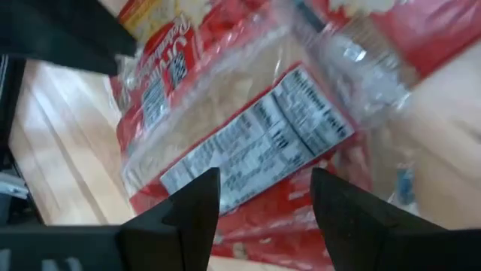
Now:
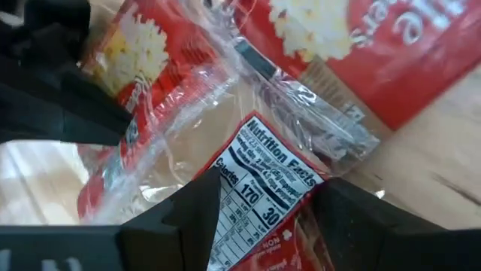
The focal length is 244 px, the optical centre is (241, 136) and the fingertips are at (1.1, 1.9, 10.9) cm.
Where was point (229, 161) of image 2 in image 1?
[269, 103]
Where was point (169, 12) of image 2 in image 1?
out of view
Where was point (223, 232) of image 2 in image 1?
[250, 169]
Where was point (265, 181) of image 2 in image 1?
[299, 127]
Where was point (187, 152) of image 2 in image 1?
[231, 92]
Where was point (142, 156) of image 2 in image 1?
[187, 92]
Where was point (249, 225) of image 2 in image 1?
[275, 166]
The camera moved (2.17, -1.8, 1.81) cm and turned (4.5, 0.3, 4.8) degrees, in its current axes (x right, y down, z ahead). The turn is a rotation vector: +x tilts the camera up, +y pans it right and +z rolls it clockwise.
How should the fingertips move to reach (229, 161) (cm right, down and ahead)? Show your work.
Match in image 1: (269, 103)
Lens distortion: small
With the camera's turn undone = (269, 103) rotated by (-4.5, -0.3, -4.8) degrees = (265, 120)
Shift in y = 120 − 161 = -41 px
Pixels from centre = 120 − 136 = -16 px
Depth = (focal length × move down − pixels from centre × move ahead) ÷ shift = (244 × (-1.8) − (-16) × 1.81) ÷ (-41) = (-439.2 − (-28.96)) ÷ (-41) = -410.24 ÷ (-41) = 10.0 cm
Right of the camera = (x − centre x) × depth ÷ focal length = (229 − 241) × 10.0 ÷ 244 = -0.5 cm
Down from the camera = (y − centre y) × depth ÷ focal length = (161 − 136) × 10.0 ÷ 244 = 1.0 cm
Offset = (right, down, depth) − fingertips = (-0.5, 1.0, 10.0) − (1.1, 1.9, 10.9) = (-1.6, -0.9, -0.9) cm
Would closing now pinch that exact spot? maybe
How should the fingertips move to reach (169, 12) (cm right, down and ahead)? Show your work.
Match in image 1: out of view, so can't triangulate
Estimated depth ≈ 13.9 cm
Right of the camera = (x − centre x) × depth ÷ focal length = (169 − 241) × 13.9 ÷ 244 = -4.1 cm
Down from the camera = (y − centre y) × depth ÷ focal length = (12 − 136) × 13.9 ÷ 244 = -7.1 cm
Offset = (right, down, depth) − fingertips = (-4.1, -7.1, 13.9) − (1.1, 1.9, 10.9) = (-5.2, -9.0, 3.0) cm
Would closing now pinch that exact spot? no
